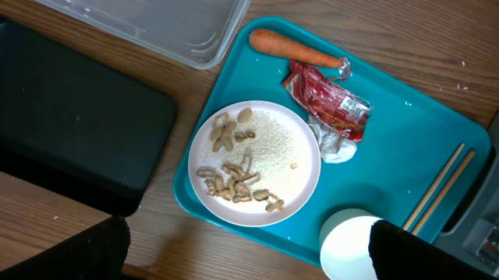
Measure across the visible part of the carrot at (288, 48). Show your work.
Actual size ≈ 12.8 cm
Edge pixels: (249, 36), (340, 66)
Apparent size = √((340 - 249)² + (66 - 36)²) = 96 px
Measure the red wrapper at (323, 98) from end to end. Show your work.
Actual size ≈ 12.3 cm
Edge pixels: (291, 75), (364, 127)
Apparent size = √((364 - 291)² + (127 - 75)²) = 90 px
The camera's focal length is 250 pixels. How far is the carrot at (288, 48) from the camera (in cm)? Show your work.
Depth = focal length × actual size / apparent size = 250 × 12.8 / 96 = 33.3 cm
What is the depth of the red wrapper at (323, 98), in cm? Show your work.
Depth = focal length × actual size / apparent size = 250 × 12.3 / 90 = 34.2 cm
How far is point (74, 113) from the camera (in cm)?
35.1
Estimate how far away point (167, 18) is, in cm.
33.0
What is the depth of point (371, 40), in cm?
34.9
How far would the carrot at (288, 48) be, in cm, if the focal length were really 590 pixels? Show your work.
Depth = focal length × actual size / apparent size = 590 × 12.8 / 96 = 78.7 cm
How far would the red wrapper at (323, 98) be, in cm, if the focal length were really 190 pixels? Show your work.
Depth = focal length × actual size / apparent size = 190 × 12.3 / 90 = 26.0 cm
